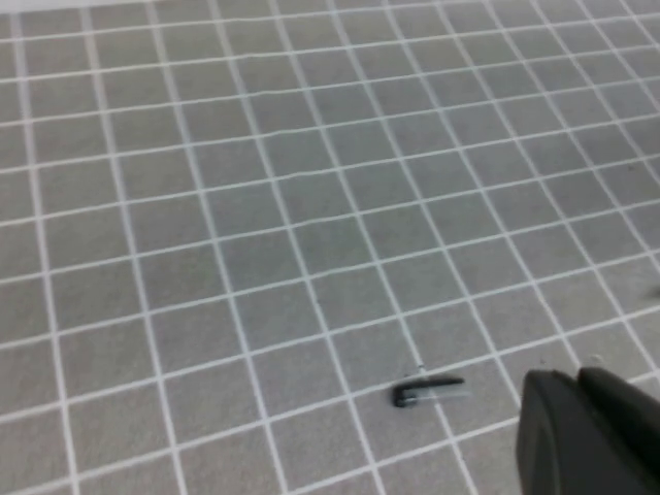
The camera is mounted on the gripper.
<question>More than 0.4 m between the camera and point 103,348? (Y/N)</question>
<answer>N</answer>
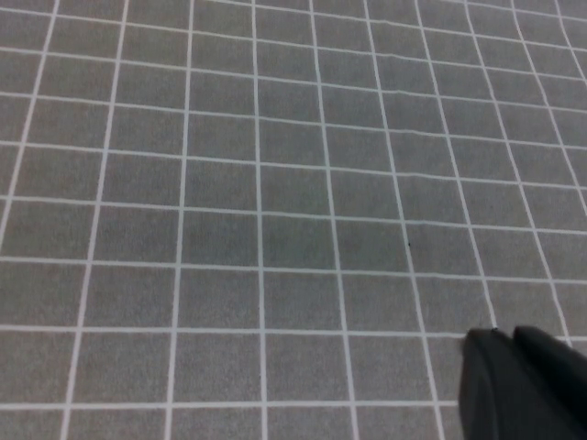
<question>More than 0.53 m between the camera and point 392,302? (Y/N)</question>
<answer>N</answer>
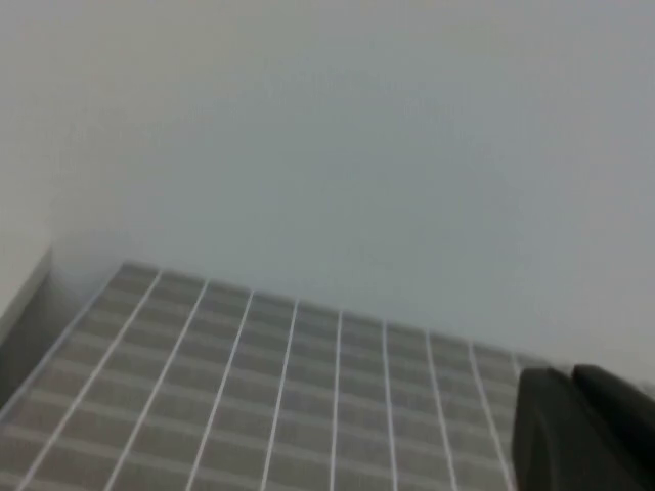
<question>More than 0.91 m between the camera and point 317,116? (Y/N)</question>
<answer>N</answer>
